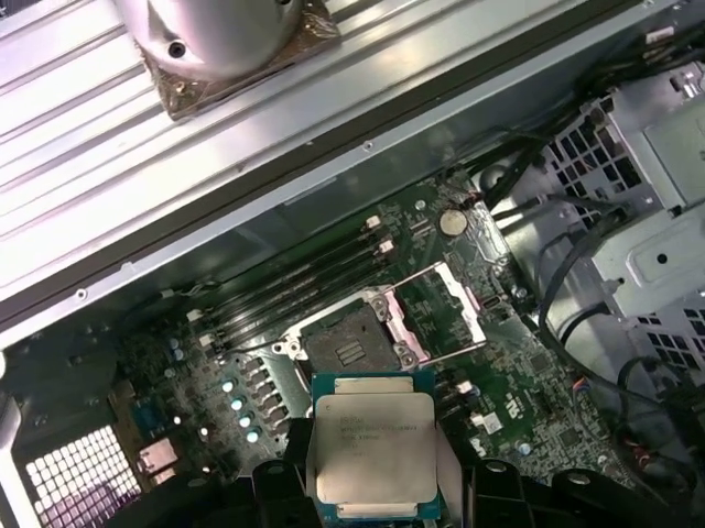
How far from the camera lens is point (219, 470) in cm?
31.8

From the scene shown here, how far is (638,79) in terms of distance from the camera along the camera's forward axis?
0.838 feet

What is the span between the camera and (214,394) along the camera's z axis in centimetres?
32.7

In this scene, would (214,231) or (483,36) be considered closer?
(214,231)

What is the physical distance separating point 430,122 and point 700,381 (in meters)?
0.271

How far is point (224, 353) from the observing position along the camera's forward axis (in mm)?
324

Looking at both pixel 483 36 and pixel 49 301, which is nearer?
pixel 49 301

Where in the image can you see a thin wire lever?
(441, 356)

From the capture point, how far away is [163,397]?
1.074ft

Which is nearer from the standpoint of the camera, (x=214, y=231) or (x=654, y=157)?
(x=214, y=231)

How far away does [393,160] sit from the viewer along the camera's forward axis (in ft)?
0.809

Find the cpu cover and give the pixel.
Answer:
(454,300)

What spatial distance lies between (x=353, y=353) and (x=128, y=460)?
16.8 centimetres

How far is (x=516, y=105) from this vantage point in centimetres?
25.7

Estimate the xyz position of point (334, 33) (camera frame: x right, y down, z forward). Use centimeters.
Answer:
(-1.3, -19.5, 35.9)

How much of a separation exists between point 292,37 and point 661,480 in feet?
1.458

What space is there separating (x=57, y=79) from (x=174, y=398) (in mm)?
290

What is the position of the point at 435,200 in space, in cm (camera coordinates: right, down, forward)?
(6.6, -5.2, 33.5)

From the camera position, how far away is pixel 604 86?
26.5 centimetres
